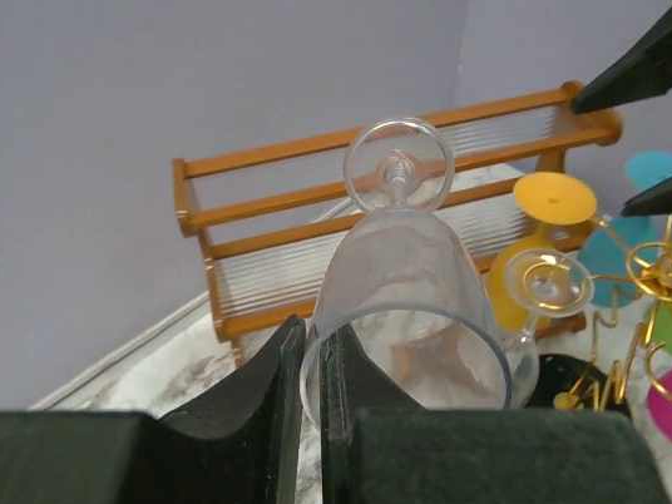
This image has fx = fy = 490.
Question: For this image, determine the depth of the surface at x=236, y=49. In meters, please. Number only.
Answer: 0.624

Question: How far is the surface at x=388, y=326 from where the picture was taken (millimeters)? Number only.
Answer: 167

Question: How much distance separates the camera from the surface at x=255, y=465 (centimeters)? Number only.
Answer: 4.5

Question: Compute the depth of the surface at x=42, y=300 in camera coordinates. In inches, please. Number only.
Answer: 24.2

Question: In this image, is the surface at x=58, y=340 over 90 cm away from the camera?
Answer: no

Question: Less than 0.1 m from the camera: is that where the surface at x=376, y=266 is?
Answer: no

